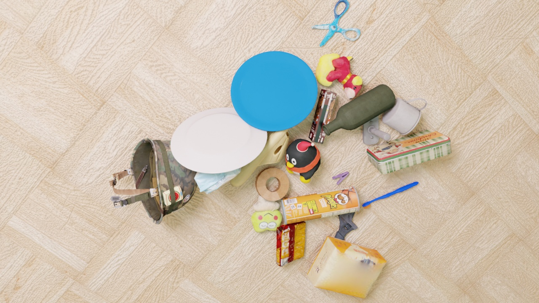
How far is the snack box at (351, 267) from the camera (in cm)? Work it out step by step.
Edges: (314, 259), (378, 277)
Actual size parallel to the image plane ~ 19.9 cm
Size in pixels = sqrt((378 - 314)**2 + (277 - 259)**2) = 66 px
Focal length ~ 390 px
Depth = focal length * actual size / size in pixels = 390 * 19.9 / 66 = 117.6 cm
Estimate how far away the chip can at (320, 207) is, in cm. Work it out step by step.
Edges: (281, 212), (359, 198)
Actual size parallel to the image plane ~ 22.8 cm
Size in pixels = sqrt((359 - 281)**2 + (212 - 198)**2) = 79 px
Depth = focal length * actual size / size in pixels = 390 * 22.8 / 79 = 112.6 cm
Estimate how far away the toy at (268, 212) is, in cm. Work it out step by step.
Edges: (259, 195), (259, 232)
Actual size parallel to the image plane ~ 10.8 cm
Size in pixels = 232 - 195 = 37 px
Depth = focal length * actual size / size in pixels = 390 * 10.8 / 37 = 113.8 cm
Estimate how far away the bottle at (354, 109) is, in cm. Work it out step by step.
Edges: (323, 131), (393, 92)
Actual size parallel to the image plane ~ 21.3 cm
Size in pixels = sqrt((393 - 323)**2 + (131 - 92)**2) = 80 px
Depth = focal length * actual size / size in pixels = 390 * 21.3 / 80 = 103.8 cm
